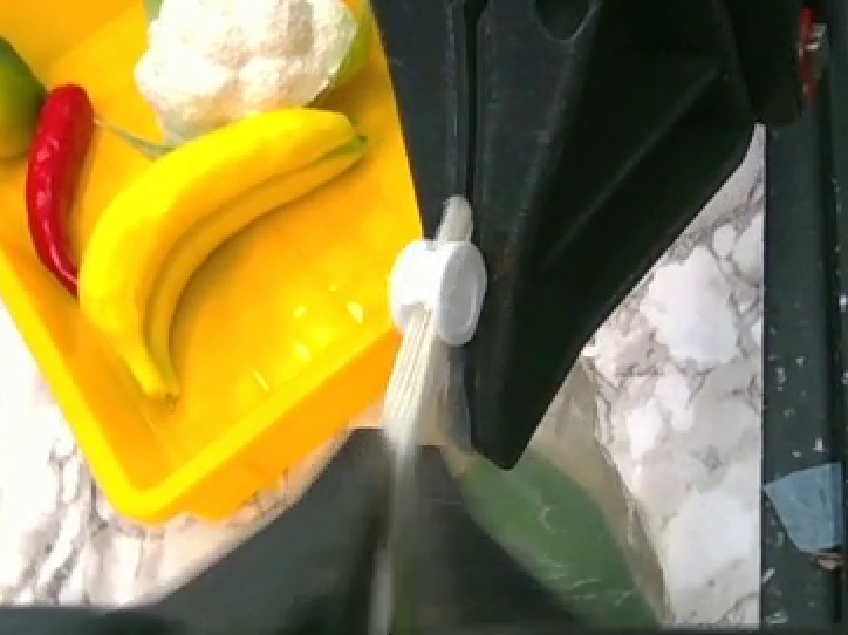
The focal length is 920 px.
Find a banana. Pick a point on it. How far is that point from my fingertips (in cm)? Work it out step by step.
Where the fingertips would meet: pixel (390, 469), depth: about 14.9 cm
Banana: pixel (202, 214), depth: about 43.2 cm
Forward = object depth - fingertip depth = 43.2 - 14.9 = 28.3 cm
Right of the fingertips: about -10.1 cm
Down from the fingertips: about -8.4 cm
Straight-line distance = sqrt(forward^2 + right^2 + down^2) = sqrt(28.3^2 + (-10.1)^2 + (-8.4)^2) = 31.2 cm
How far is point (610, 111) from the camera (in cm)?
15.4
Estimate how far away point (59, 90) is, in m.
0.53
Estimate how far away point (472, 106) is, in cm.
14.2
